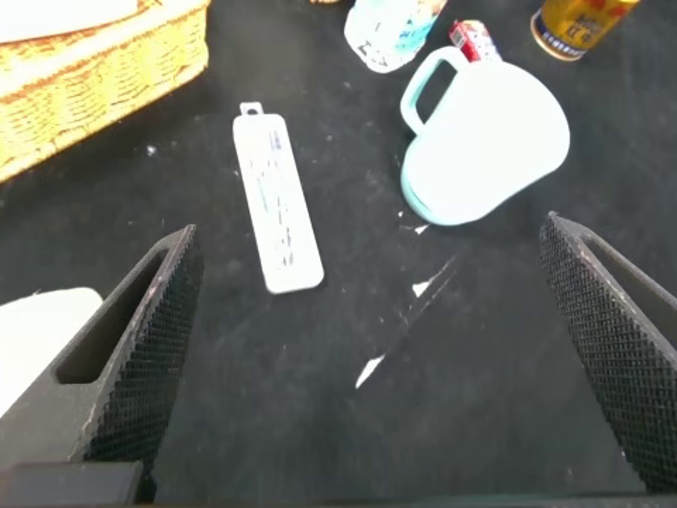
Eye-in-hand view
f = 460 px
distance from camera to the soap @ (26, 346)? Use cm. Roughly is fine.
approx. 21 centimetres
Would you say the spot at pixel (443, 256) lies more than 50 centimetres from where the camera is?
no
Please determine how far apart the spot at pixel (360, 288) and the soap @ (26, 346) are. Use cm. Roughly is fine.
approx. 19 centimetres
